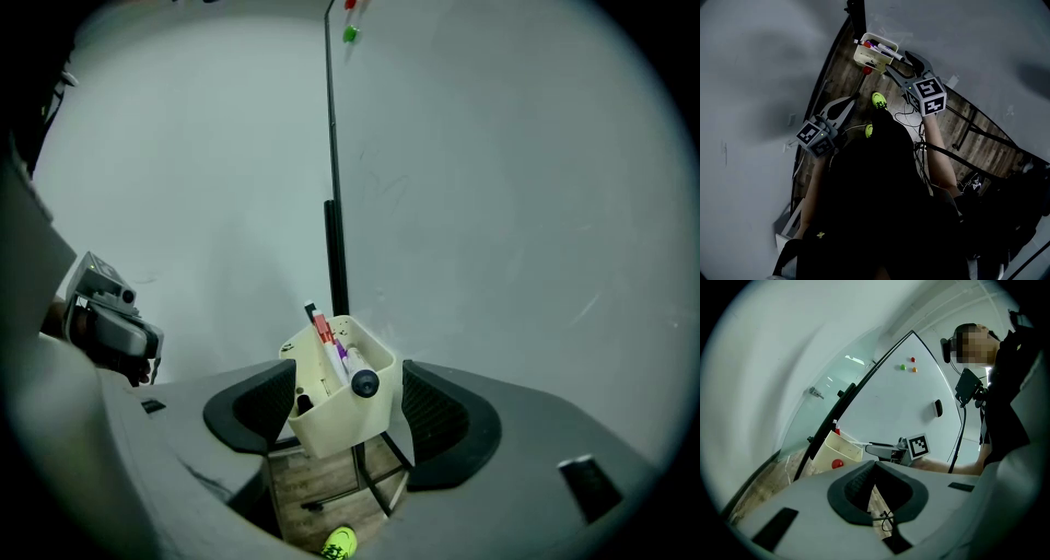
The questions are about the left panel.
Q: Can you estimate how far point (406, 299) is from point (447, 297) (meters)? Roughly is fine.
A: Estimated: 0.04 m.
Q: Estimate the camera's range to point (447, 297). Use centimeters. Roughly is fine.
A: It's 10 cm away.
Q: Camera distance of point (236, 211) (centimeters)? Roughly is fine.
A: Approximately 44 cm.
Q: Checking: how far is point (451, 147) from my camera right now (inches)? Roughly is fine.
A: About 3 in.
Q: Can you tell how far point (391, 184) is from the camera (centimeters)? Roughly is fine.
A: Its depth is about 13 cm.
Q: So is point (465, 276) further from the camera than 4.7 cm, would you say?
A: Yes.
